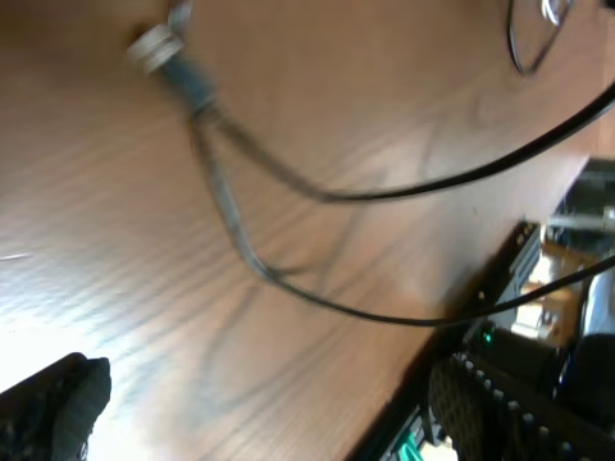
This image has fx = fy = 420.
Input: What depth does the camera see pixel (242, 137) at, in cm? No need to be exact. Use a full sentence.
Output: The range from the camera to pixel (242, 137) is 20 cm.
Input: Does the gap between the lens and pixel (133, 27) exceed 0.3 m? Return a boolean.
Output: false
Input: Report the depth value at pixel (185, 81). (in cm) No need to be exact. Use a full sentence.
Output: The distance between the lens and pixel (185, 81) is 17 cm.
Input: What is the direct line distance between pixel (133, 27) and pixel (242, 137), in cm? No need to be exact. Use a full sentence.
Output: The straight-line distance between pixel (133, 27) and pixel (242, 137) is 7 cm.
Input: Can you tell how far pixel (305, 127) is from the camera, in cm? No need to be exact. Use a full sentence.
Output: The distance from the camera to pixel (305, 127) is 23 cm.
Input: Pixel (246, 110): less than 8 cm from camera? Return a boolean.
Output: false
